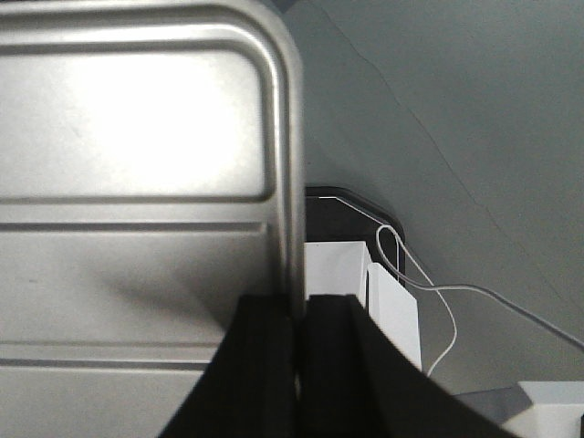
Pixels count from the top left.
(1) Which is farther away in this picture, pixel (501, 145) or pixel (124, 346)?
Solution: Pixel (501, 145).
(2) What is the distance between the camera and pixel (205, 136), in cm?
Solution: 10.4 centimeters.
(3) What's the spatial distance between pixel (124, 346) and pixel (168, 125), in cm?
Solution: 5.7 centimeters.
(4) What's the camera depth reading for pixel (127, 29), in cm?
Solution: 9.4 centimeters.
(5) Next, the distance between pixel (127, 29) and pixel (501, 145). (in cm)
Solution: 93.4 centimeters.
